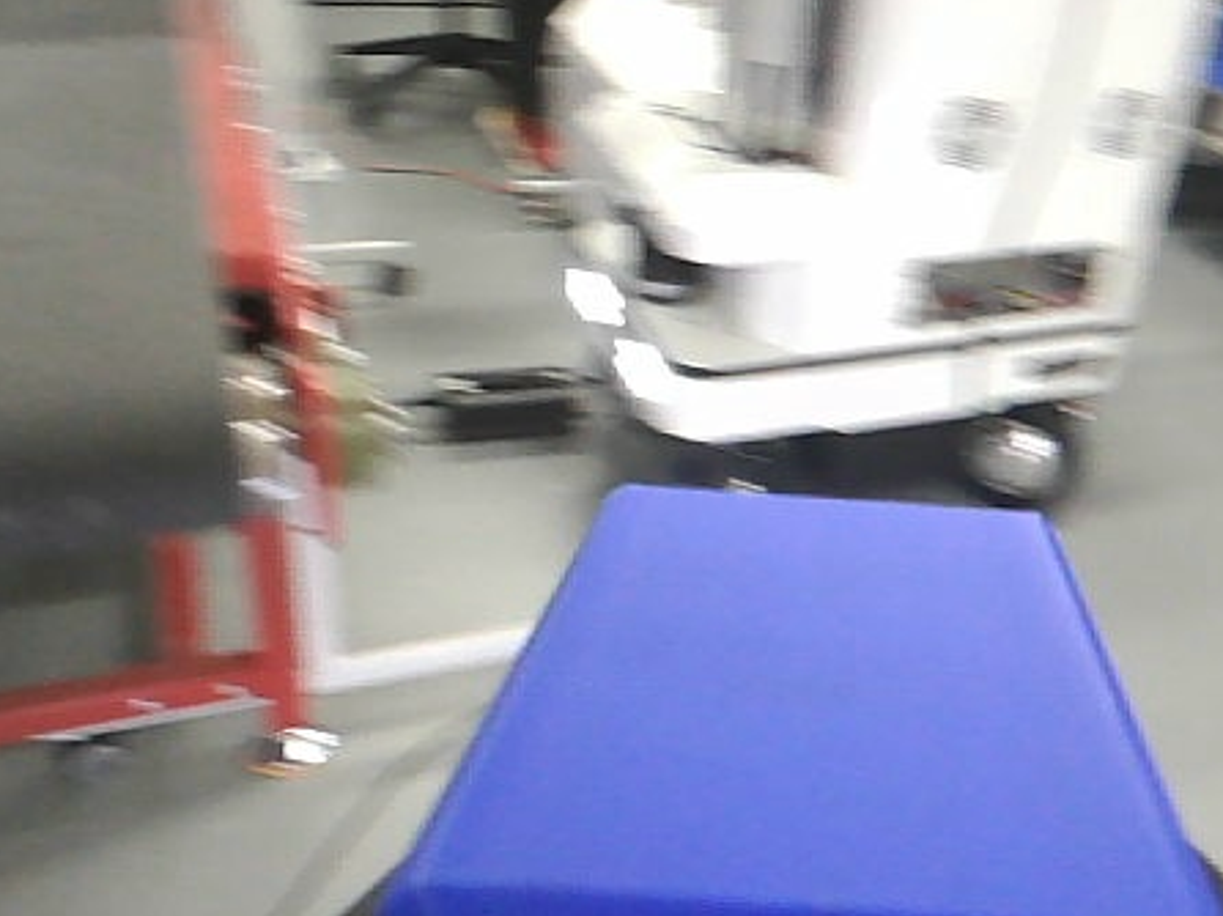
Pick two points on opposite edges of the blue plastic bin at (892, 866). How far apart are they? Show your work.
Real span ≈ 4.8 cm
Edge pixels: (401, 866), (1202, 866)
Span in the image = 1202 − 401 = 801 px
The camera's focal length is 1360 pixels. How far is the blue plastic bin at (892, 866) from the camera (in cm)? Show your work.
Distance from the camera = focal length × real span / span in the image = 1360 × 4.8 / 801 = 8.1 cm
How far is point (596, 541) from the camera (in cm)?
11.9
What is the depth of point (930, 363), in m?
1.88
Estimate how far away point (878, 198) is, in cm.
170.2
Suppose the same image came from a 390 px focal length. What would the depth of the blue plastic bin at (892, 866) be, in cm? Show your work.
Distance from the camera = focal length × real span / span in the image = 390 × 4.8 / 801 = 2.3 cm
